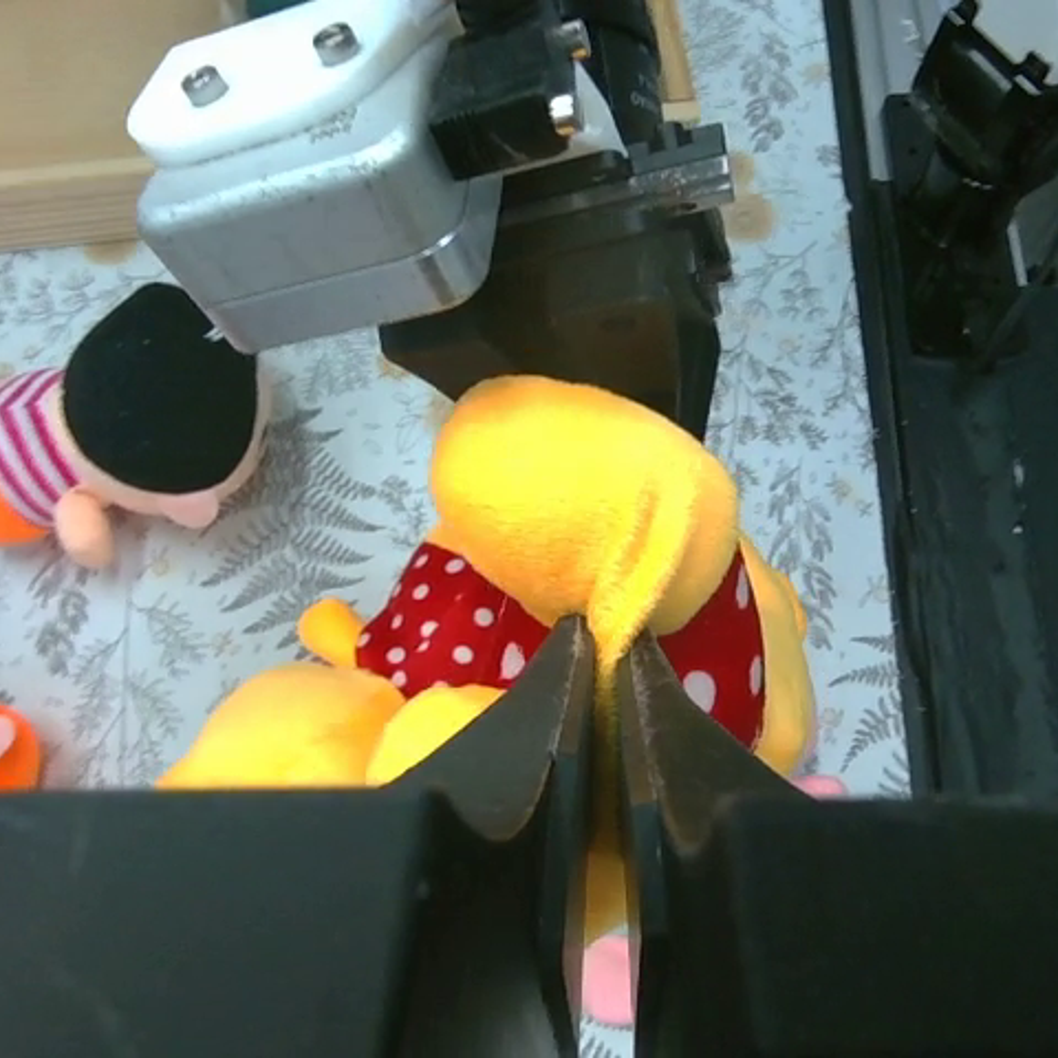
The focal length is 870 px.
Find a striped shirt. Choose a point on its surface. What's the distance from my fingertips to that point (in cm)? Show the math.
Where the fingertips would meet: pixel (605, 641), depth ≈ 14.9 cm
Striped shirt: pixel (20, 452), depth ≈ 41.6 cm
Ahead = object depth - fingertip depth = 41.6 - 14.9 = 26.7 cm
Right of the fingertips ≈ -28.7 cm
Down from the fingertips ≈ -5.9 cm
Distance = √(ahead² + right² + down²) = √(26.7² + (-28.7)² + (-5.9)²) = 39.6 cm
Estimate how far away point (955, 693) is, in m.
0.450
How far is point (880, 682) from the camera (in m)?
0.449
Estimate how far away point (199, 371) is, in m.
0.418
